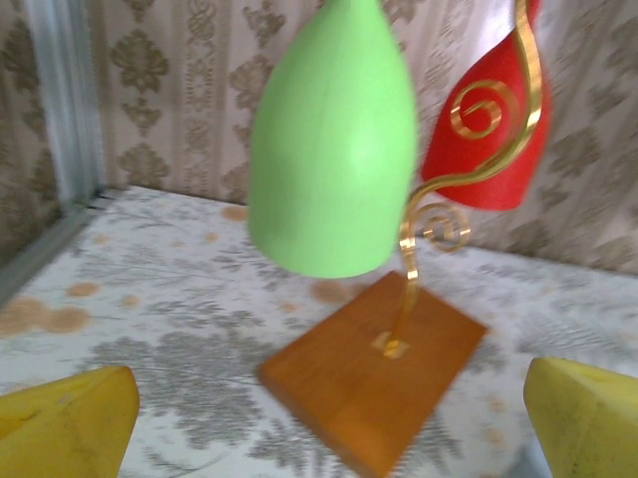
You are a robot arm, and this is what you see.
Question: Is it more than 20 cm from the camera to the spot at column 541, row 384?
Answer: no

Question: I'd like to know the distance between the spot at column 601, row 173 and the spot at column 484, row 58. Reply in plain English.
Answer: Approximately 37.3 cm.

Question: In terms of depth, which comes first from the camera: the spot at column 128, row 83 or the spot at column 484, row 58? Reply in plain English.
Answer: The spot at column 484, row 58 is closest.

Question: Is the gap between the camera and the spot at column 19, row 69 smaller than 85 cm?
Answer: yes

